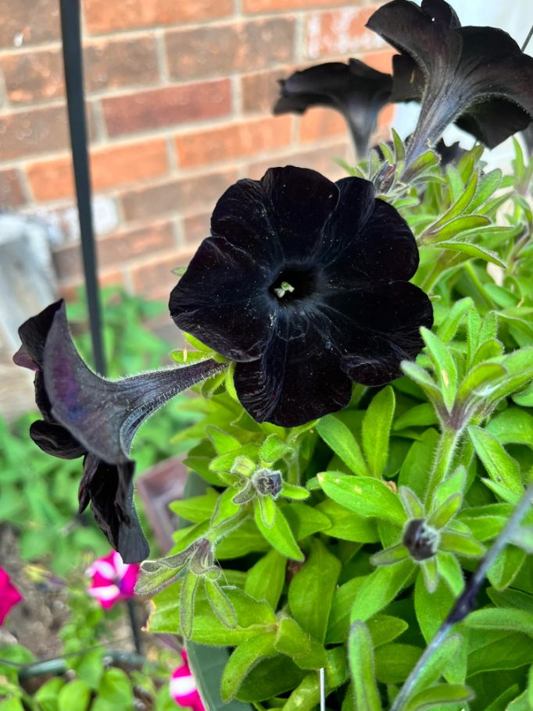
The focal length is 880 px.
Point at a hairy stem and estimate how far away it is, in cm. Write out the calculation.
Location: (442, 459)
Edge pixels: (427, 501), (453, 429)
Apparent size = sqrt((453 - 427)^2 + (501 - 429)^2) = 77 px
Real size ≈ 2.1 cm
Distance from the camera = focal length * real size / apparent size = 880 * 2.1 / 77 = 24.0 cm
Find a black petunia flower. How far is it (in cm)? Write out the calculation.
Location: (305, 293)
Edge pixels: (288, 166), (319, 414)
Apparent size = sqrt((319 - 288)^2 + (414 - 166)^2) = 250 px
Real size ≈ 7.1 cm
Distance from the camera = focal length * real size / apparent size = 880 * 7.1 / 250 = 25.0 cm
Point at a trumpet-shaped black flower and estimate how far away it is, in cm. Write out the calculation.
Location: (95, 420)
Edge pixels: (51, 305), (144, 556)
Apparent size = sqrt((144 - 51)^2 + (556 - 305)^2) = 268 px
Real size ≈ 7.2 cm
Distance from the camera = focal length * real size / apparent size = 880 * 7.2 / 268 = 23.6 cm
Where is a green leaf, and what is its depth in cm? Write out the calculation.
Location: (314, 590)
Edge pixels: (309, 633), (321, 542)
Apparent size = sqrt((321 - 309)^2 + (633 - 542)^2) = 92 px
Real size ≈ 2.8 cm
Distance from the camera = focal length * real size / apparent size = 880 * 2.8 / 92 = 26.8 cm
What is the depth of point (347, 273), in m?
0.254
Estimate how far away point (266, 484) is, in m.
0.250
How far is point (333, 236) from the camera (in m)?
0.251
